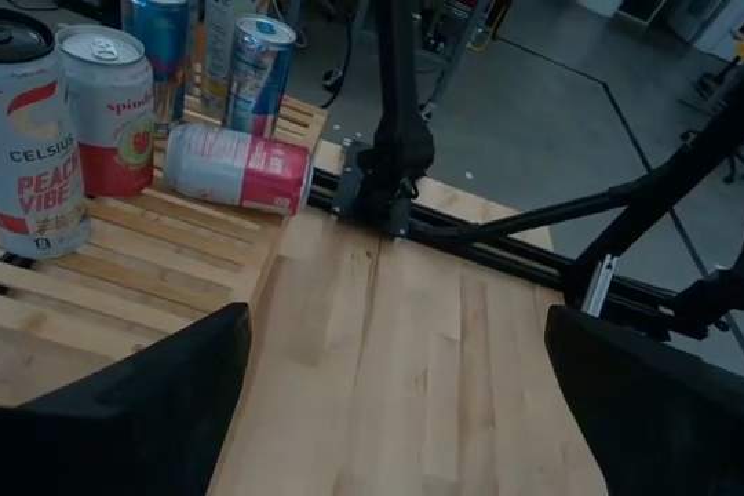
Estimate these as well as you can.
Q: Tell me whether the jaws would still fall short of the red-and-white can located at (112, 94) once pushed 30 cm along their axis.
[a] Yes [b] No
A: b
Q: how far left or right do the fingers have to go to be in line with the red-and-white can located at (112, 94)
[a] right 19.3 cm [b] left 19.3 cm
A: b
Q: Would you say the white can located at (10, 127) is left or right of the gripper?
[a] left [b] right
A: a
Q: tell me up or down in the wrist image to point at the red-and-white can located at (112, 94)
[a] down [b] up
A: b
